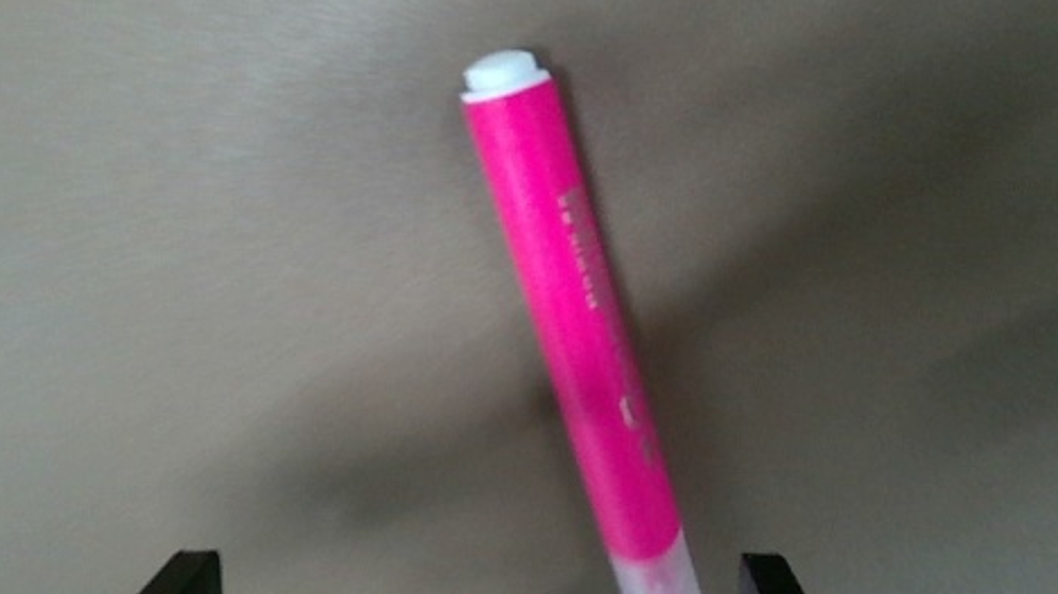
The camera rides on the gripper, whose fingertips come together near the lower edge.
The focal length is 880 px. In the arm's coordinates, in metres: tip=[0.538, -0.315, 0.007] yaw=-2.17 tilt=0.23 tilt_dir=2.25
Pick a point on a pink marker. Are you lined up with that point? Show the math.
Pink marker: at (593, 371)
Where the gripper would land: (488, 545)
Gap right in the image ≈ 0.021 m
Gap up in the image ≈ 0.042 m
Image right, in the arm's axes = (cos(yaw), sin(yaw)) = (cos(-2.17), sin(-2.17)) = (-0.564, -0.826)
Image up, in the arm's axes = (-sin(yaw), cos(yaw)) = (0.826, -0.564)
Move = gap right · image right + gap up · image up = 0.021 · (-0.564, -0.826) + 0.042 · (0.826, -0.564) = (0.023, -0.041) m
Goal = tip + move = (0.538, -0.315) + (0.023, -0.041) = (0.561, -0.356) m
Distance to move = √(0.023² + (-0.041)²) = 0.047 m
Lined up (within 0.02 m)? 0.047 ≥ 0.02, so no
